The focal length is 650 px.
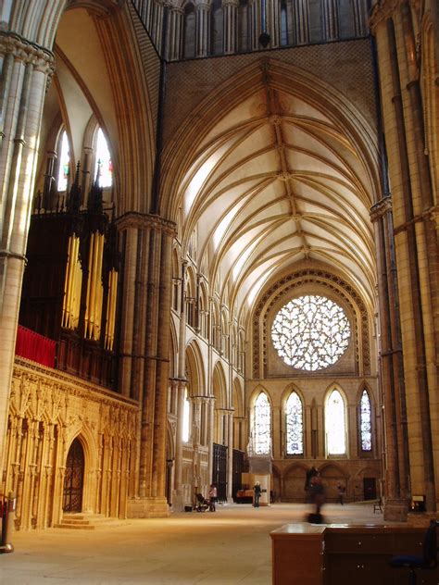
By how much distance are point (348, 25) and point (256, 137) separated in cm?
579

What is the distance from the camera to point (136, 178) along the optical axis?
73.2ft

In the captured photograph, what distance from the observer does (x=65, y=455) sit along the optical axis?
1511cm

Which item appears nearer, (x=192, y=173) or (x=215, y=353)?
(x=192, y=173)

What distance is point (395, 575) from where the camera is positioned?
6117 millimetres

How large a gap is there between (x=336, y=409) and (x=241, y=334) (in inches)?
292

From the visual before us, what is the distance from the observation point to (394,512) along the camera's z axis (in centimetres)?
1733

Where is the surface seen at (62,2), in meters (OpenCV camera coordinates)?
(-3.49, -6.45, 14.45)

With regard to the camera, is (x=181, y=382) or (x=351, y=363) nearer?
(x=181, y=382)

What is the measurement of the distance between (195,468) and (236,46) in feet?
58.4

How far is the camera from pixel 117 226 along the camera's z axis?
864 inches

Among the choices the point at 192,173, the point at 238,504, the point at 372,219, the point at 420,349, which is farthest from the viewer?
the point at 238,504

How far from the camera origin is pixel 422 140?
43.4 ft

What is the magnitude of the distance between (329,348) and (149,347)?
72.5 ft

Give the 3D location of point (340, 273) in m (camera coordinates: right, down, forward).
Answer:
(7.61, -1.20, 40.97)

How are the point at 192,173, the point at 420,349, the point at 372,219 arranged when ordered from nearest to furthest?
the point at 420,349 → the point at 372,219 → the point at 192,173

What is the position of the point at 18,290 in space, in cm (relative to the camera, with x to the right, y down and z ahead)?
(-378, -4, 1220)

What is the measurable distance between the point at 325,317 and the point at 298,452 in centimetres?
846

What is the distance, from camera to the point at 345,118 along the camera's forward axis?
21953 mm

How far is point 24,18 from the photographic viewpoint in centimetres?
1359

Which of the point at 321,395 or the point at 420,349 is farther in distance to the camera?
the point at 321,395

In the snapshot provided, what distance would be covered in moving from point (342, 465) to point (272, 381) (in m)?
6.53

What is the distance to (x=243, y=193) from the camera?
101ft
